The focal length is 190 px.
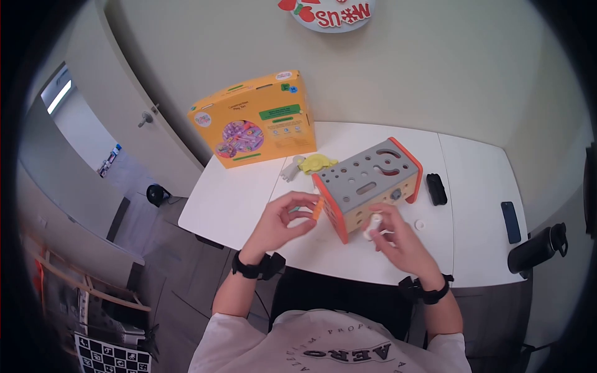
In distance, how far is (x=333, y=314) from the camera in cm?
46.1

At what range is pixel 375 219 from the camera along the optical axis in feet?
1.010

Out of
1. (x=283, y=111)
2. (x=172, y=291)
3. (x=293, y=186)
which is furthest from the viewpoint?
(x=172, y=291)

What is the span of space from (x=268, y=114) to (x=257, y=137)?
0.108 meters

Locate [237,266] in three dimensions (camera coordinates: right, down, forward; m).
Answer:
(-0.136, 0.148, 0.333)

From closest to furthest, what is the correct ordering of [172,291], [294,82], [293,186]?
[294,82], [293,186], [172,291]

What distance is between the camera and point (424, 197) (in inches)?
20.40

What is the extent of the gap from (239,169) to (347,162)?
18.62 inches

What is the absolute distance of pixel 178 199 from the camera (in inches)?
71.55

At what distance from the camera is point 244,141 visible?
658 millimetres

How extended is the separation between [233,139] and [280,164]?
0.666ft

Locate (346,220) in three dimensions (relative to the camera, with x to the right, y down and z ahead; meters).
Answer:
(0.090, 0.070, 0.430)

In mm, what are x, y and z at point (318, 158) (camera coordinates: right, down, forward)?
(36, -108, 640)

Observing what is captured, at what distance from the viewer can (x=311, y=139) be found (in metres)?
0.657

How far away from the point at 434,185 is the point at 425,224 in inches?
5.63

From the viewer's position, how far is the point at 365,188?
406mm

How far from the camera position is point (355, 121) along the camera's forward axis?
731 millimetres

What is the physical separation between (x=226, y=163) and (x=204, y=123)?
0.212m

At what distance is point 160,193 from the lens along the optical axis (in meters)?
1.724

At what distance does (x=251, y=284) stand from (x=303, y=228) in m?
0.177

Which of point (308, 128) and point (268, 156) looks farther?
point (268, 156)

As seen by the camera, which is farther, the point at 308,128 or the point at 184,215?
the point at 184,215

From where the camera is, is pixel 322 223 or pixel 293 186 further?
pixel 293 186
